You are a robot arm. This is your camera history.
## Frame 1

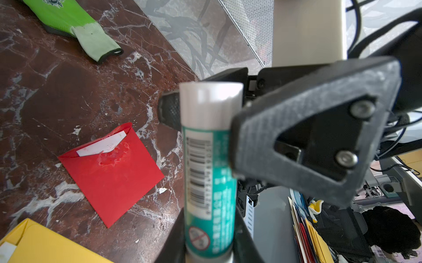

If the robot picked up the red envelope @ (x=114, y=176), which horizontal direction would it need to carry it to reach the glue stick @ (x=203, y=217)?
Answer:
Right.
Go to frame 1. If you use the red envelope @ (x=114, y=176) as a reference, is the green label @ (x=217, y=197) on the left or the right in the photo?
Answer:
Right.
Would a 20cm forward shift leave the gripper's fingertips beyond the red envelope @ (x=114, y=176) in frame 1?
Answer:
Yes.
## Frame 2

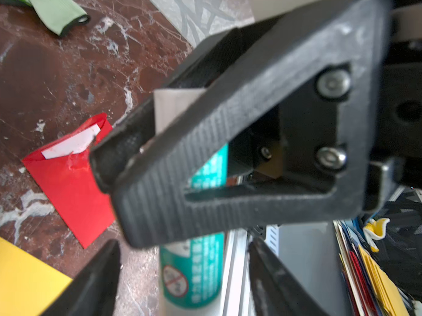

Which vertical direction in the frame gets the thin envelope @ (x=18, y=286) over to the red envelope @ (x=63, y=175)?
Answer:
Up.
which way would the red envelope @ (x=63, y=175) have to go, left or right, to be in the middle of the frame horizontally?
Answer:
Right.
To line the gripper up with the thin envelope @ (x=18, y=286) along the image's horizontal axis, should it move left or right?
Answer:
Left.
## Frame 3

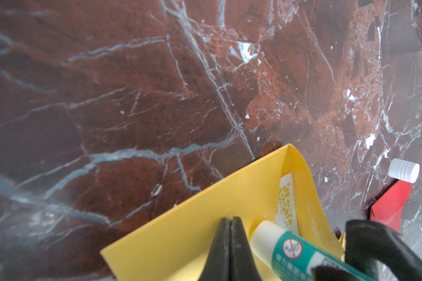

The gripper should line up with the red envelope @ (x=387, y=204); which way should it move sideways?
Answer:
Right.
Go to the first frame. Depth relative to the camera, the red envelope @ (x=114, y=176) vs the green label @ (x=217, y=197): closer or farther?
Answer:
Farther.
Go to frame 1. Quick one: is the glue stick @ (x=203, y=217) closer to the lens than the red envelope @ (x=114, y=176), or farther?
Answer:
Closer.
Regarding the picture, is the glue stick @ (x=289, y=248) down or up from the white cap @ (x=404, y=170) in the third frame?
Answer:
Down.
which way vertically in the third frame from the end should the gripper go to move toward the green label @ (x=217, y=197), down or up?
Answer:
Up.
